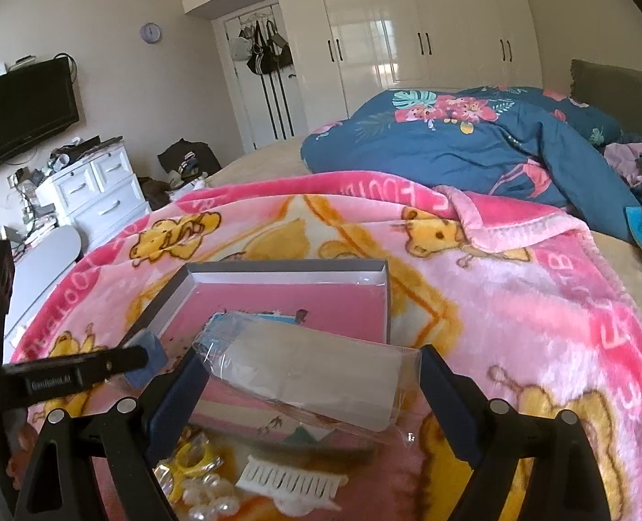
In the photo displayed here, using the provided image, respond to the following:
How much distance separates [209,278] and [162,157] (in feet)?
6.78

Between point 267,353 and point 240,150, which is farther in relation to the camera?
point 240,150

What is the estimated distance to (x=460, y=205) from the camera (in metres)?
0.40

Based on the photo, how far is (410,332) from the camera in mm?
279

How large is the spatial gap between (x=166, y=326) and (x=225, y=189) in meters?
0.47

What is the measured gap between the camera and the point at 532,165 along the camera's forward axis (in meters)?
0.43

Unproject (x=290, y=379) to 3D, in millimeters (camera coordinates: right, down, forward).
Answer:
(-12, 46, 102)

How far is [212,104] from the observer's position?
8.394 feet

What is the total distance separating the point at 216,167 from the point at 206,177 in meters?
0.27

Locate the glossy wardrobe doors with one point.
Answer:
(407, 27)

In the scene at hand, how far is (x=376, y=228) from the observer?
0.43 meters

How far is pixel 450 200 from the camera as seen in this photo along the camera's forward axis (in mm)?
425

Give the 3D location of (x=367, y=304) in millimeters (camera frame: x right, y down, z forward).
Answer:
(54, 52, 325)

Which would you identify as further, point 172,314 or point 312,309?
point 172,314

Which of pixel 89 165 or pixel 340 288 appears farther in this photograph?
pixel 89 165

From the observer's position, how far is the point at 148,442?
57 millimetres

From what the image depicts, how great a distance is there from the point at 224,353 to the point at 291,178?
1.910 ft

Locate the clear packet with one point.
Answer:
[315, 375]

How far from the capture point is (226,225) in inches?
22.88
